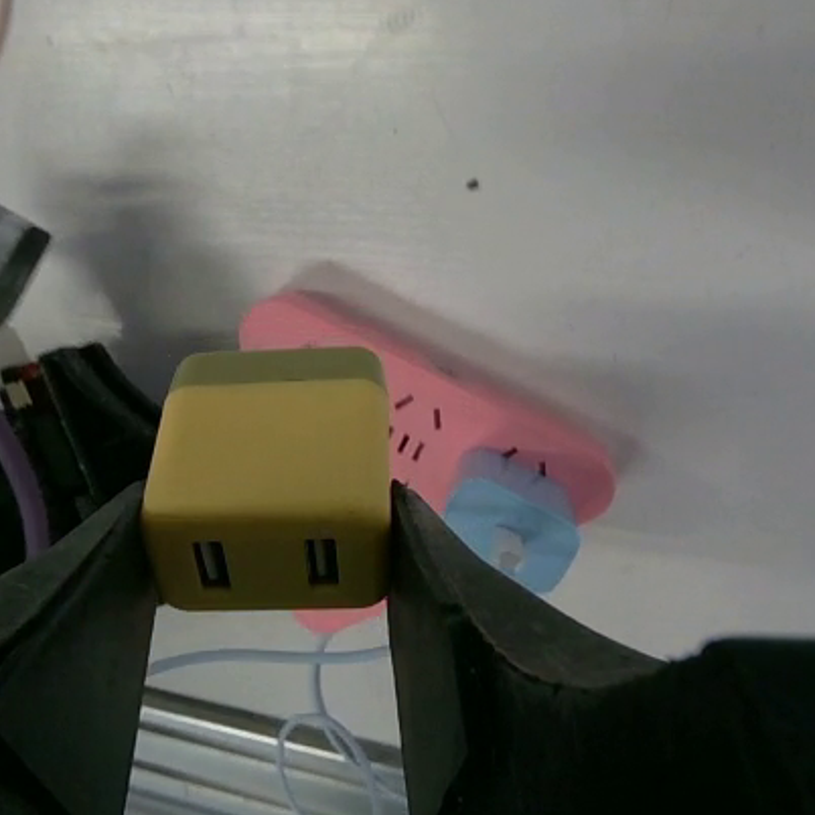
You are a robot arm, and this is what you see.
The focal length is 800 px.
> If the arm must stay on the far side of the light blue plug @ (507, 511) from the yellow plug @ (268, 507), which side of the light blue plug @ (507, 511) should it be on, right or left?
Right
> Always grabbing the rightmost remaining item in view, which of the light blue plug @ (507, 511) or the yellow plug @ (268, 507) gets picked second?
The yellow plug
